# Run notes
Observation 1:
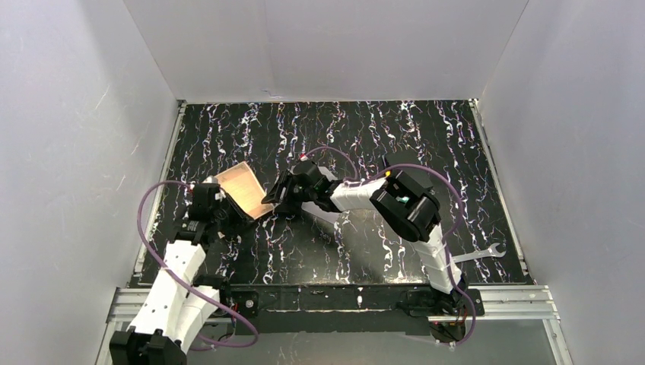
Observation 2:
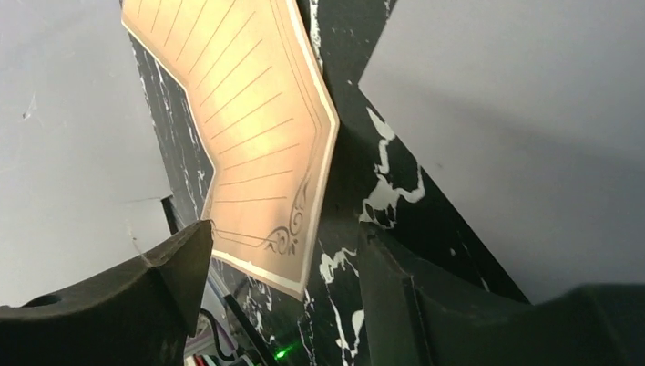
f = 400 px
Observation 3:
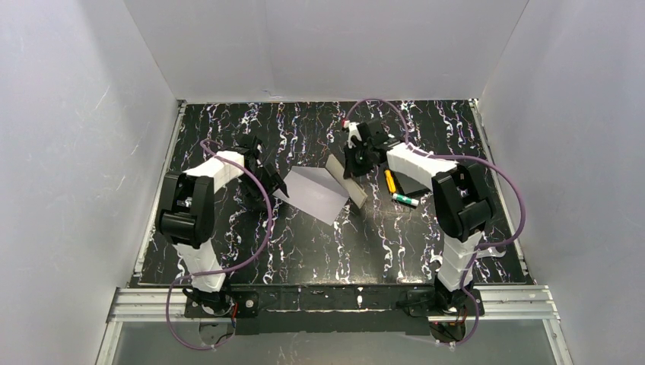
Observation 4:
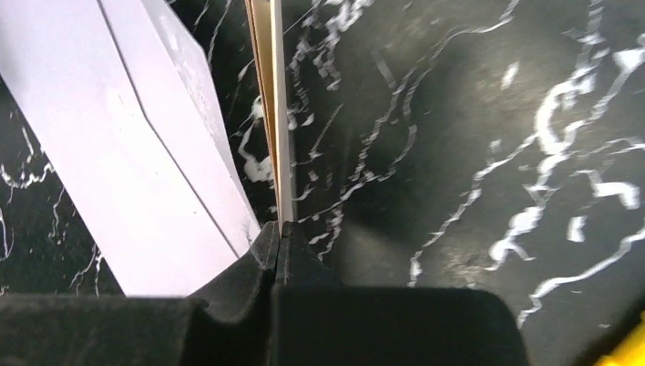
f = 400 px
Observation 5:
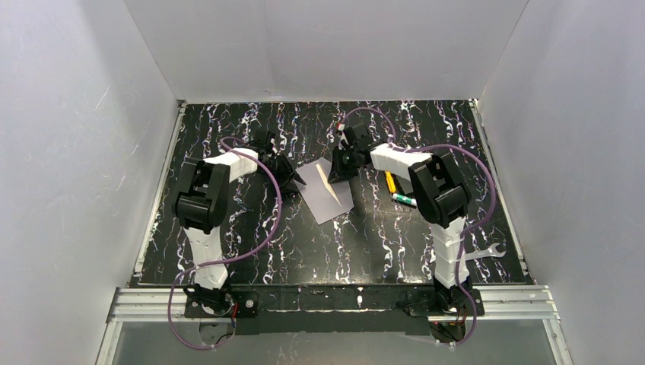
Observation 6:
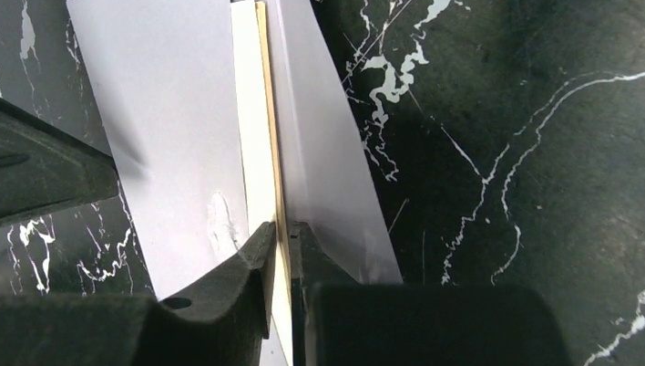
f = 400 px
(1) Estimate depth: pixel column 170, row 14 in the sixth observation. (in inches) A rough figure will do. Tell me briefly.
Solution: Somewhere near 6 inches.
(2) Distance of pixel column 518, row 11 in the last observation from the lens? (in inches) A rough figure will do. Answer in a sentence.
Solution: Its depth is about 4 inches.
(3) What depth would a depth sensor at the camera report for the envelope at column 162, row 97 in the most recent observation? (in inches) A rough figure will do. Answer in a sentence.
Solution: The envelope at column 162, row 97 in the most recent observation sits about 6 inches away.
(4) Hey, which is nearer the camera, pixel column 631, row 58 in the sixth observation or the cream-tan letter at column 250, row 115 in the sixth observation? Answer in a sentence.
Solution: Pixel column 631, row 58 in the sixth observation is closest.
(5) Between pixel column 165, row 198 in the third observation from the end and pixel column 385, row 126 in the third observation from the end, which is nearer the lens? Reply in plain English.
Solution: Pixel column 385, row 126 in the third observation from the end, it seems.
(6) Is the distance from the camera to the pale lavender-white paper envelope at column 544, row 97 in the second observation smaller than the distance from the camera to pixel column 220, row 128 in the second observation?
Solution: Yep.
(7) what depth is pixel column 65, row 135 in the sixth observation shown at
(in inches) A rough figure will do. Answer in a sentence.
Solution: It's roughly 7 inches from the lens.
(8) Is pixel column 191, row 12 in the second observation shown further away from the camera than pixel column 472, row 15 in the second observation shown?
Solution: Yep.
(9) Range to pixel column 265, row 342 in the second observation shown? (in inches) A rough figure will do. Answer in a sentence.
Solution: Its depth is about 15 inches.
